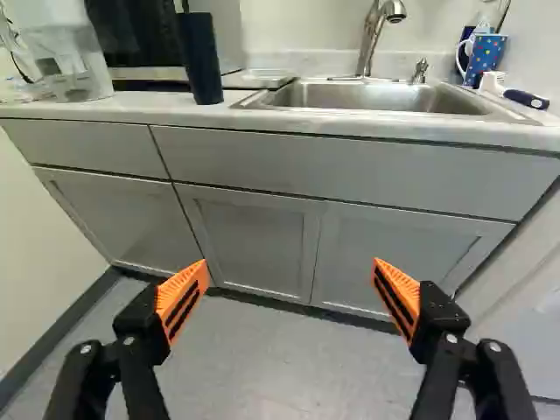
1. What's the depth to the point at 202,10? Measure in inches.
Estimated at 22.5 in.
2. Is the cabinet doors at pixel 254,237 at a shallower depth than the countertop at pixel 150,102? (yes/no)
No.
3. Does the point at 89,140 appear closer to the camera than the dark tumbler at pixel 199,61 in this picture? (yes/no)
No.
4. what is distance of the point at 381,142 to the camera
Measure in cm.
It's about 43.1 cm away.
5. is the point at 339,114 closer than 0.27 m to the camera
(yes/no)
No.
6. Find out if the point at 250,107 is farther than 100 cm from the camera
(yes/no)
No.
